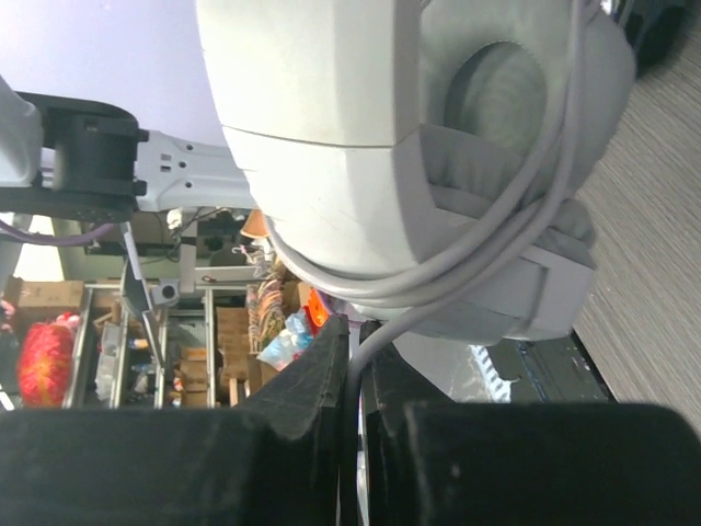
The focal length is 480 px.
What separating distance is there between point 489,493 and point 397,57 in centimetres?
6.4

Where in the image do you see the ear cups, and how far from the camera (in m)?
[343, 99], 0.080 m

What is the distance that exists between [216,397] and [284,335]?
2.792 ft

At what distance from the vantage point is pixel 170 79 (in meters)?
0.693

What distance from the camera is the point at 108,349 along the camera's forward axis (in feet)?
12.359

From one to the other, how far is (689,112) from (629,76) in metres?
0.179

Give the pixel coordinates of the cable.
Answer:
(516, 230)

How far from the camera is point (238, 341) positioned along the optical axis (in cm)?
395.2

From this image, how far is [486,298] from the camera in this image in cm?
11.6

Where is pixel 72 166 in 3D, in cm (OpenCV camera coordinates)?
(-22.5, -7.9, 38.9)

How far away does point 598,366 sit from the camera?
1.182ft

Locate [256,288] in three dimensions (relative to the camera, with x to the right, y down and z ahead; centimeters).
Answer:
(-80.0, 22.2, 409.7)

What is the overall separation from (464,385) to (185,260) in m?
0.594

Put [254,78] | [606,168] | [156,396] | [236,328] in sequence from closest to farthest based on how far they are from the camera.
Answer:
[254,78]
[606,168]
[156,396]
[236,328]

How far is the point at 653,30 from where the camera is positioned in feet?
0.964

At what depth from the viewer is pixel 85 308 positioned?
3878 mm

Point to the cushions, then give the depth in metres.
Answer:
[500,93], 0.195 metres

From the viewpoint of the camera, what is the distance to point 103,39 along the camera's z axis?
636 mm

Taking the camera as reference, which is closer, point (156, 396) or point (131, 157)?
point (131, 157)

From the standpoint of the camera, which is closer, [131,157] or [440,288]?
[440,288]
